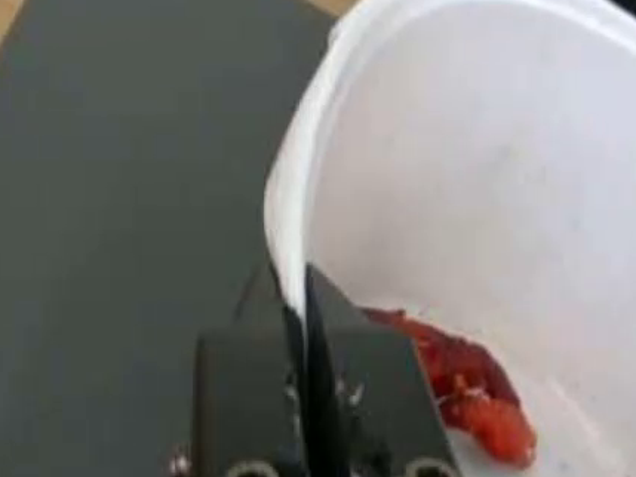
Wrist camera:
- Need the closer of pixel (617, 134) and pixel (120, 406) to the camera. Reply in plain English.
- Closer: pixel (120, 406)
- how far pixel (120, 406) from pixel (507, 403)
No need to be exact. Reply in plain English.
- About 13 cm.
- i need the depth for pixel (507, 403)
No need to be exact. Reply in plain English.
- Approximately 24 cm.
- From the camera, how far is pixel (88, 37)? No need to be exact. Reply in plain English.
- I'd estimate 31 cm.
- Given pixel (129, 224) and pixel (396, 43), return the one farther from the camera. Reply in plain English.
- I think pixel (129, 224).
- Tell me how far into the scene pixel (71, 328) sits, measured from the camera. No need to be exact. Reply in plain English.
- 22 cm, roughly.
